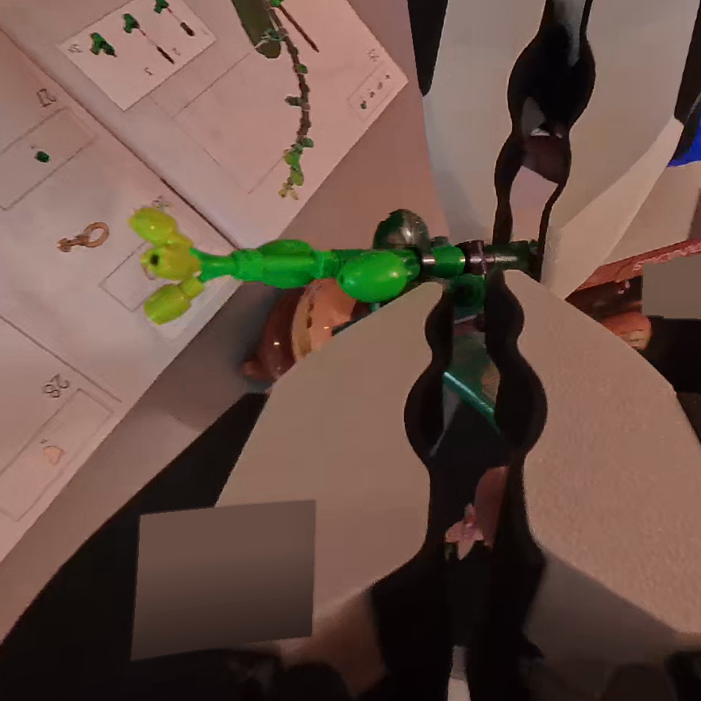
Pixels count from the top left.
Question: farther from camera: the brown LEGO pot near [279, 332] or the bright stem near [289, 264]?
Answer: the brown LEGO pot

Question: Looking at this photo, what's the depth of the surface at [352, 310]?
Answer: about 31.0cm

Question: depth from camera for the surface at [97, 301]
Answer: about 31.9cm

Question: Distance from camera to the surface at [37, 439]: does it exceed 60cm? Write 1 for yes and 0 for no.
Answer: 0

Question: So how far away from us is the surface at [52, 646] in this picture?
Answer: about 7.0cm

